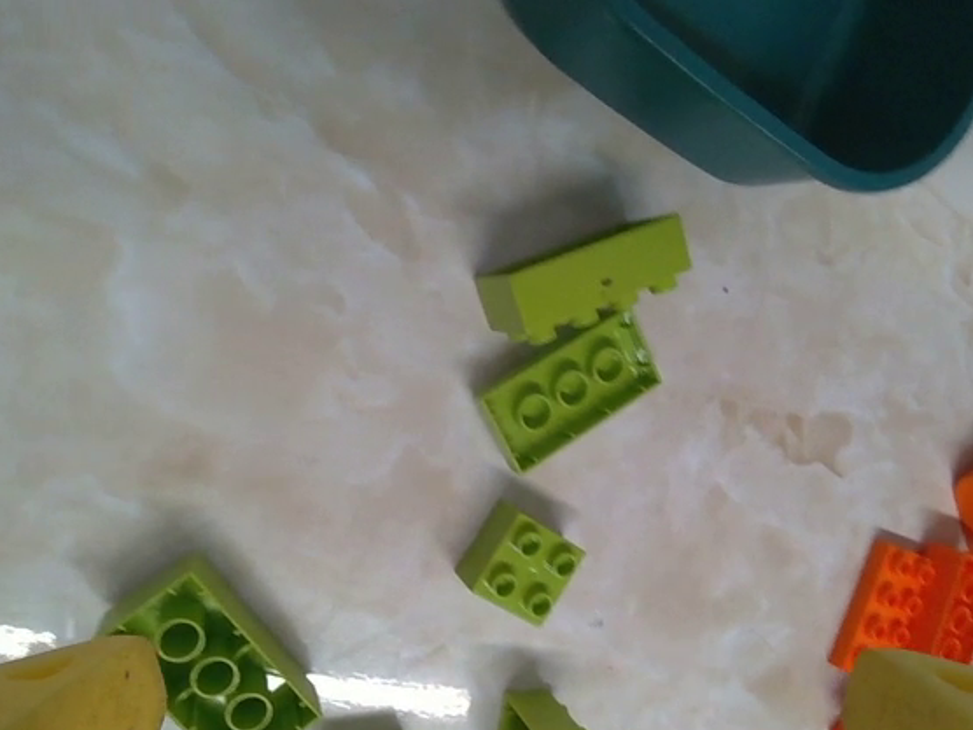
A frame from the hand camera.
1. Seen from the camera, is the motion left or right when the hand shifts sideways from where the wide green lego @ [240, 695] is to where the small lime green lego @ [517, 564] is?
right
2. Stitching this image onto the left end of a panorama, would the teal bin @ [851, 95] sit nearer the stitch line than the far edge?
yes
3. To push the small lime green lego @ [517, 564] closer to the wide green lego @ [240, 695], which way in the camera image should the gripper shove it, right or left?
left
